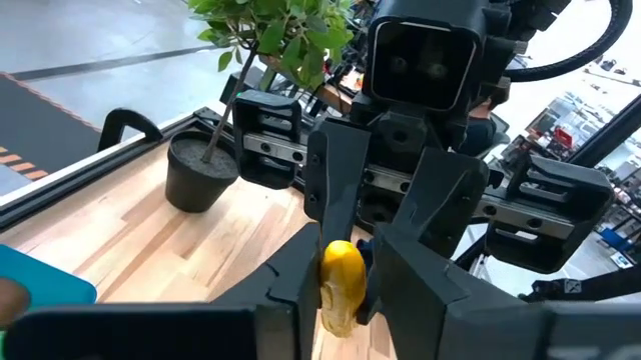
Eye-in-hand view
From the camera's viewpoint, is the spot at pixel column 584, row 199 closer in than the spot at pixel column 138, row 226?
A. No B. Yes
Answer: B. Yes
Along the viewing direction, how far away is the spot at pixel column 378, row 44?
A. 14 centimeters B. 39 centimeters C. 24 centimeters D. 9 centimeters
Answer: A. 14 centimeters
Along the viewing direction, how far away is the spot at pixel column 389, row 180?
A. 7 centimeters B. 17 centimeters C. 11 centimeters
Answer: B. 17 centimeters
